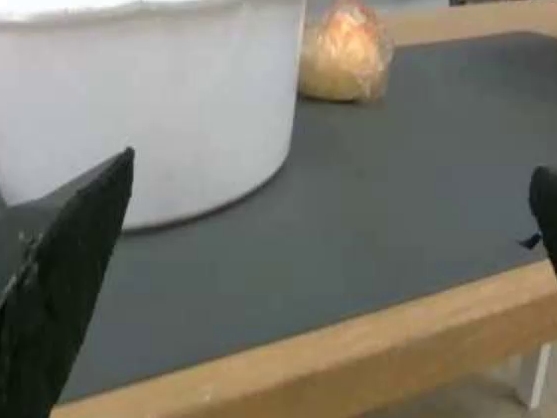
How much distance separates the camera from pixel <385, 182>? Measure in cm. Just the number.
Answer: 31.3
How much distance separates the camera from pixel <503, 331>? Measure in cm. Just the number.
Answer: 22.2
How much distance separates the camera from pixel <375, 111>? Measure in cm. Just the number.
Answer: 42.0
